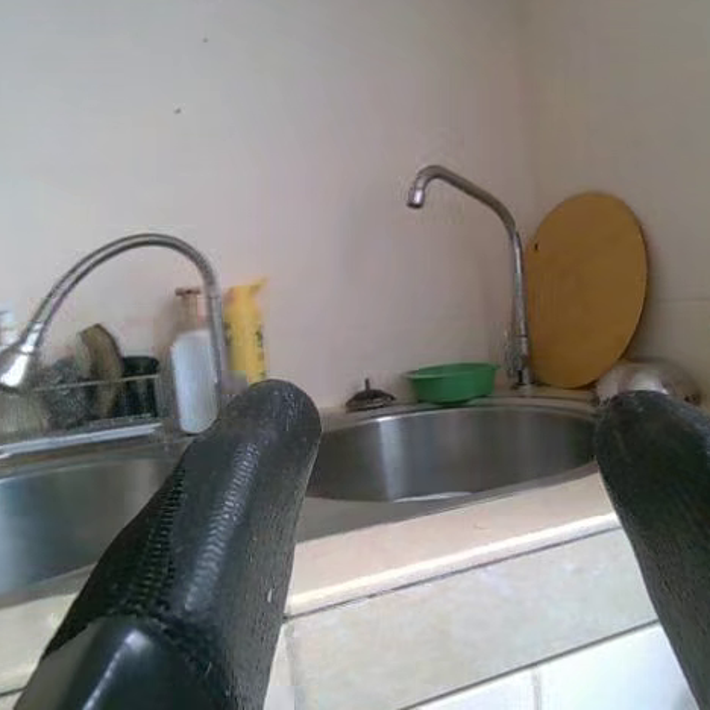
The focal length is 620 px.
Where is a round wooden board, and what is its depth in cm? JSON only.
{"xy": [586, 258], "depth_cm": 89.4}
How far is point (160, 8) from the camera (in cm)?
84.6
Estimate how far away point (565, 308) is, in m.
0.920
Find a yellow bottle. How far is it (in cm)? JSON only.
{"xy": [241, 311], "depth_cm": 84.3}
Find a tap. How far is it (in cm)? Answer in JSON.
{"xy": [518, 346], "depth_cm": 95.1}
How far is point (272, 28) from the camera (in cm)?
89.1
